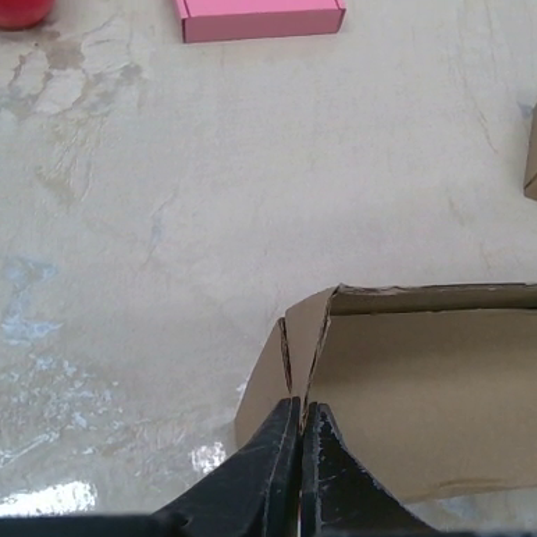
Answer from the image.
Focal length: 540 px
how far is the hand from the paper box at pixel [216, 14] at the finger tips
Close to 36.4 centimeters.
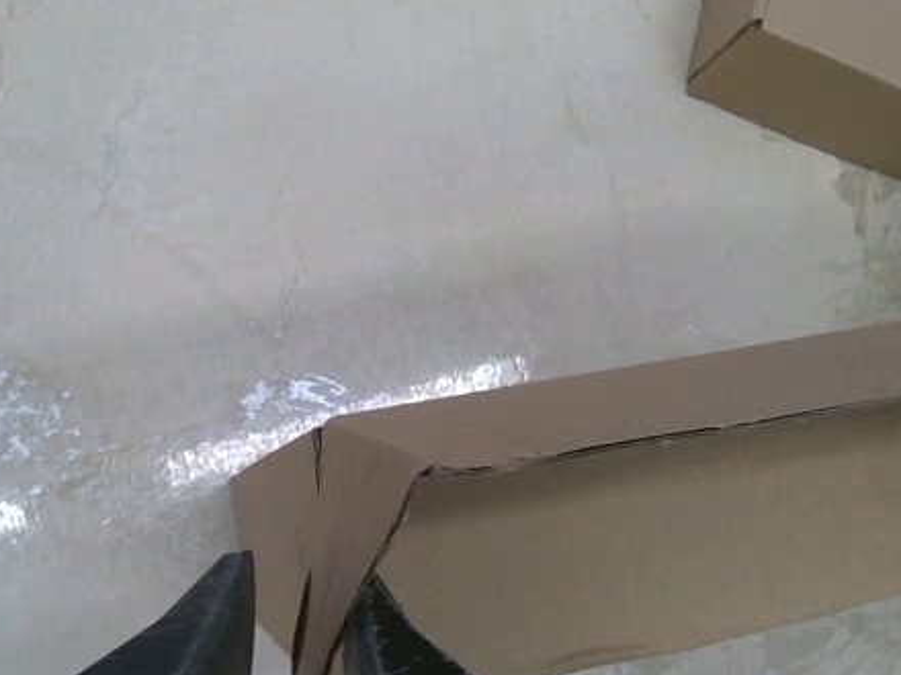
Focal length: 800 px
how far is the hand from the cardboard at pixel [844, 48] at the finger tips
Close to 38.6 centimeters.
